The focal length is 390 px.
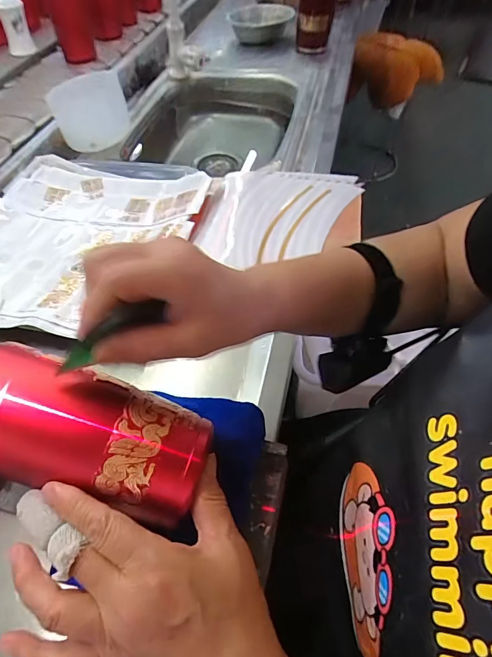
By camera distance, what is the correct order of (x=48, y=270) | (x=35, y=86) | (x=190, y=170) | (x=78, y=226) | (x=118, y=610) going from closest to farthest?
(x=118, y=610)
(x=48, y=270)
(x=78, y=226)
(x=190, y=170)
(x=35, y=86)

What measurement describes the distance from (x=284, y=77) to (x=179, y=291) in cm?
93.6

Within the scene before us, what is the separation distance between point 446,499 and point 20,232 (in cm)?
57.4

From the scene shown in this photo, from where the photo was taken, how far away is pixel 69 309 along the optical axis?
414mm

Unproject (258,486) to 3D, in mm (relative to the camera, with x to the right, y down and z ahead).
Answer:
(9, 125, 297)

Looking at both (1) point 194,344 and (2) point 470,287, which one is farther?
(2) point 470,287

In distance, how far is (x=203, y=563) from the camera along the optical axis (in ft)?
0.64

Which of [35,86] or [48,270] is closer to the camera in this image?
[48,270]

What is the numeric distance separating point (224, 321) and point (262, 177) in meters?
0.44

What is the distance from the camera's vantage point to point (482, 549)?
0.575 feet

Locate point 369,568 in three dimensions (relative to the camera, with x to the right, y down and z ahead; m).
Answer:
(0.079, 0.155, 0.243)

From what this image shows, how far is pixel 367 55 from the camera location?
1.74m

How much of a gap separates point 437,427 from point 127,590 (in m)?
0.19

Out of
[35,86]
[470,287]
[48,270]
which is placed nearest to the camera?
[470,287]

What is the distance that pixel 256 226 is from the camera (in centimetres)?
53.0

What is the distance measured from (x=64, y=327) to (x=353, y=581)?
0.35m

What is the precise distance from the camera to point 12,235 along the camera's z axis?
52.0cm

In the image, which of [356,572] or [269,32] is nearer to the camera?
[356,572]

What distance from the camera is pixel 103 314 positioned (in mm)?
203

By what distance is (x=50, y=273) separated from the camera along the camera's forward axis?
1.579 ft

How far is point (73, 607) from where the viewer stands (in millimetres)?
180

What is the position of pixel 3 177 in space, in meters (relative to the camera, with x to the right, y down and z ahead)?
(-0.379, -0.232, 0.595)

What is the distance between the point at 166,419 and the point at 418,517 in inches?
6.06
